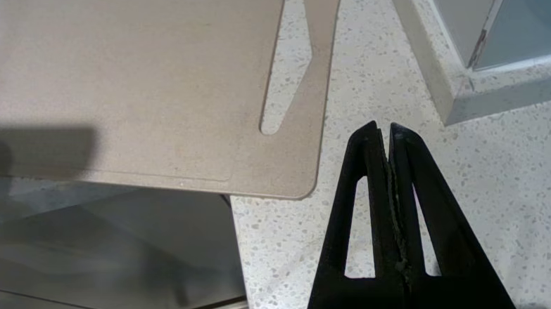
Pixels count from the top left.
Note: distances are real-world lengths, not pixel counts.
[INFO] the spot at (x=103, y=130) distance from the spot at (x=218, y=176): 11.9 cm
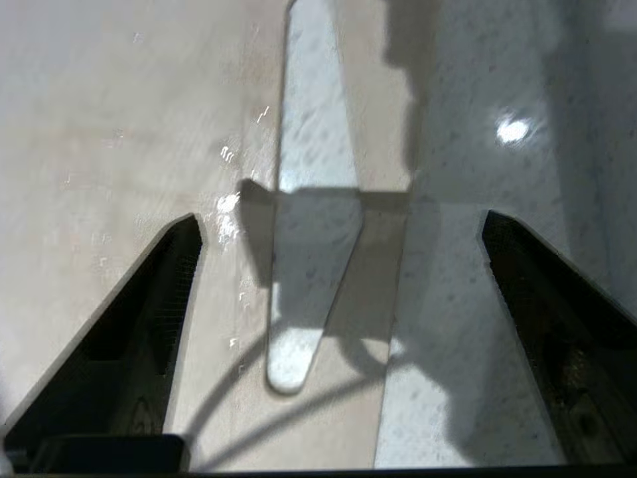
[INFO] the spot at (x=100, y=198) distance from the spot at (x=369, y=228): 10.3 cm
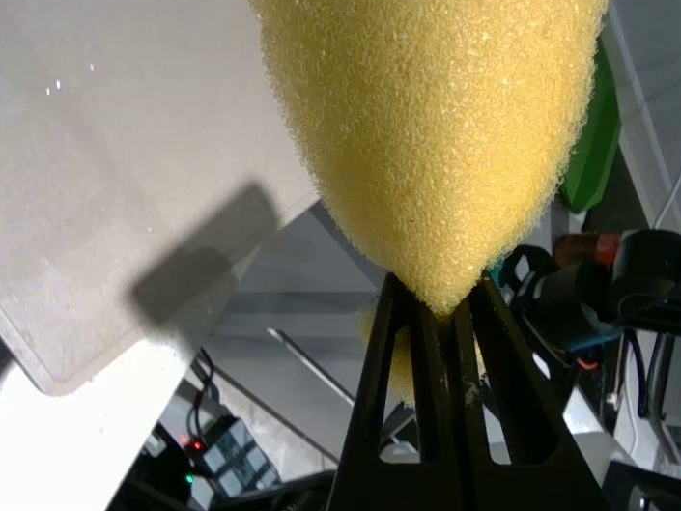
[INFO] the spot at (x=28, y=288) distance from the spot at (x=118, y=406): 9.2 cm
